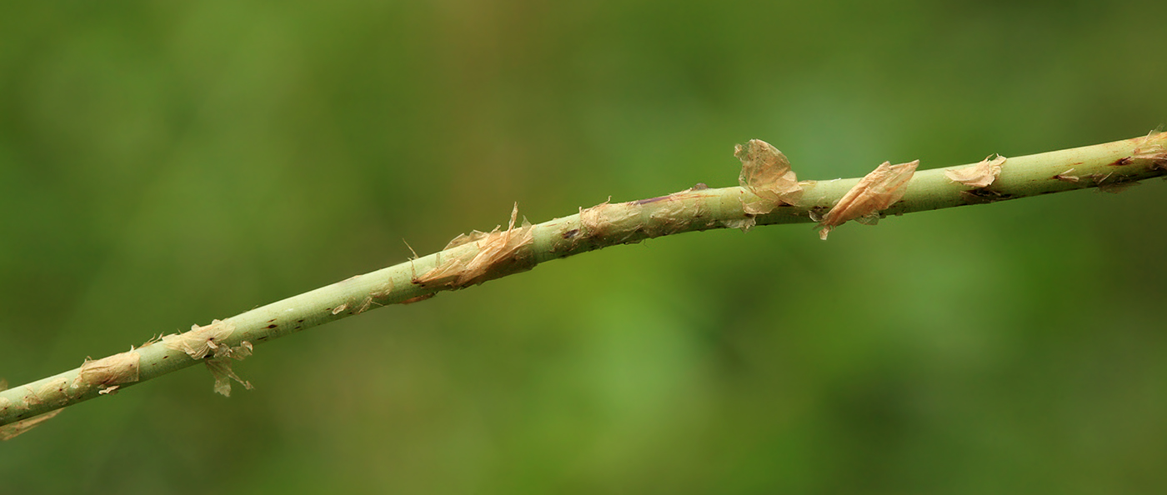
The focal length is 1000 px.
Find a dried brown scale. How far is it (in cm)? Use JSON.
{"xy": [484, 259], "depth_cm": 9.6}
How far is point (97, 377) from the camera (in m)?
0.098
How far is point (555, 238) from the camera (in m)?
0.095
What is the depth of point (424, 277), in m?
0.095
